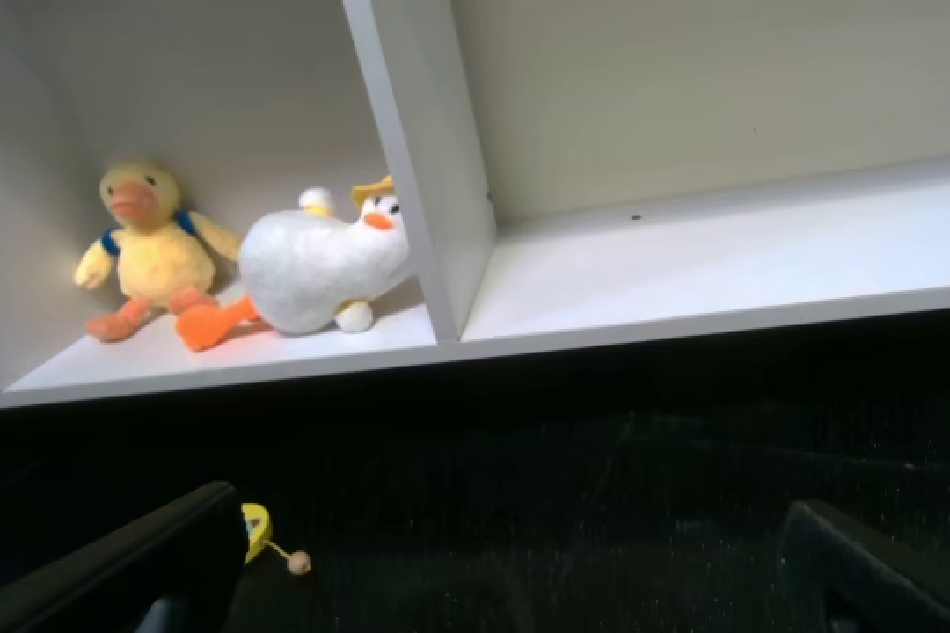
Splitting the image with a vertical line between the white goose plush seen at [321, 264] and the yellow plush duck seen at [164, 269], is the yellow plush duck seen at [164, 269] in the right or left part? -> Left.
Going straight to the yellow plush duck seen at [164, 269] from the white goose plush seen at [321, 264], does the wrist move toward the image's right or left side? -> Left.
